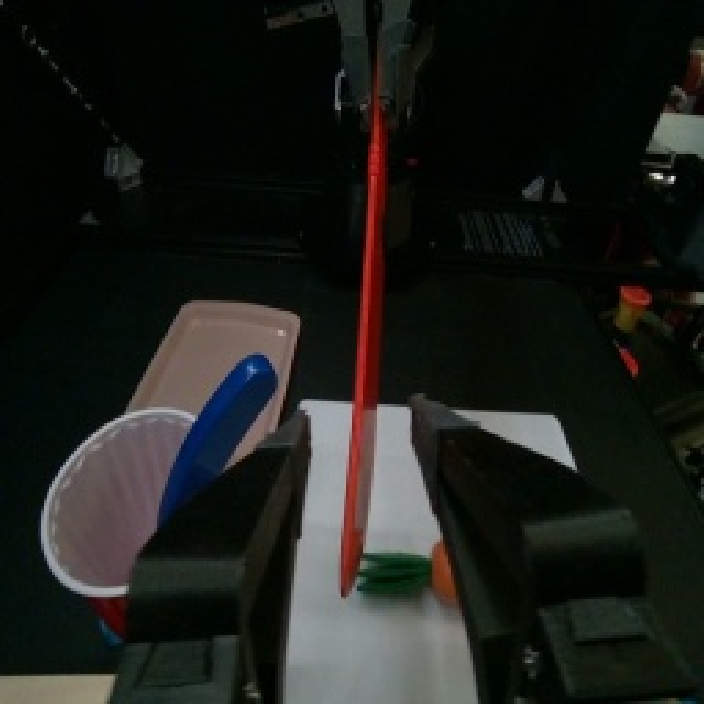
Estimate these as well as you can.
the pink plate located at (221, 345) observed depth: 483 millimetres
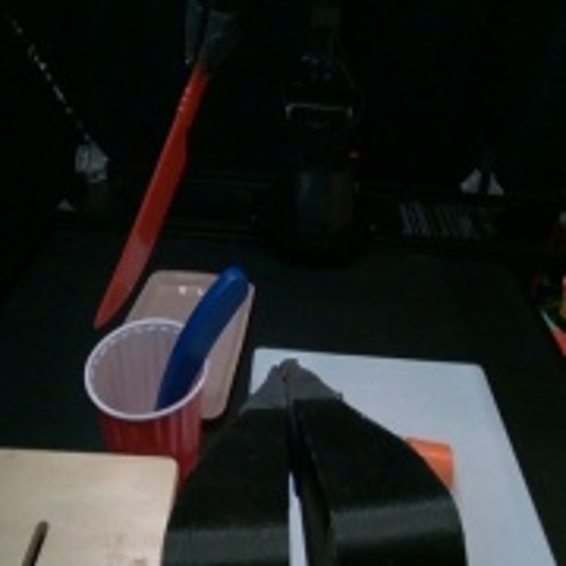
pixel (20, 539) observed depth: 272 millimetres
